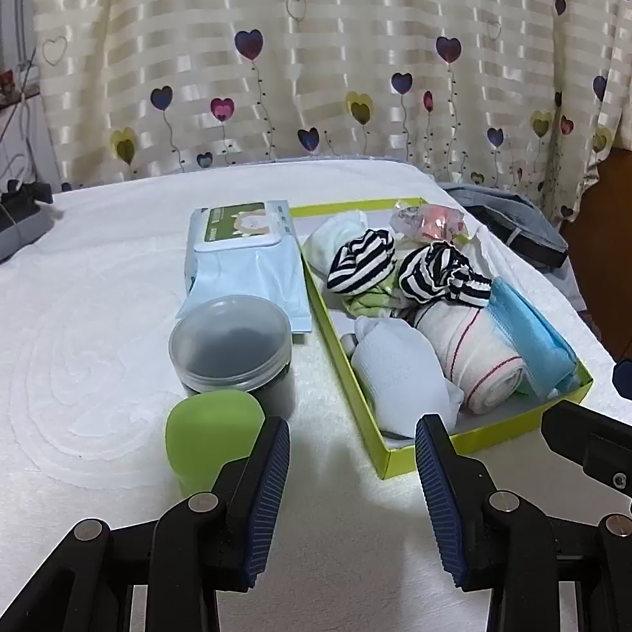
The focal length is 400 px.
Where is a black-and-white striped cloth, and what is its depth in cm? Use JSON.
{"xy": [434, 272], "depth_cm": 24.9}
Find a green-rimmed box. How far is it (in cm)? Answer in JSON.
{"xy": [390, 461], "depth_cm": 19.4}
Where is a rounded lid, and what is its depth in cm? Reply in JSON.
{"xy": [233, 342], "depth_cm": 21.0}
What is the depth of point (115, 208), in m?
0.46
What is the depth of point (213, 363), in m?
0.20
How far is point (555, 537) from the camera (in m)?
0.07
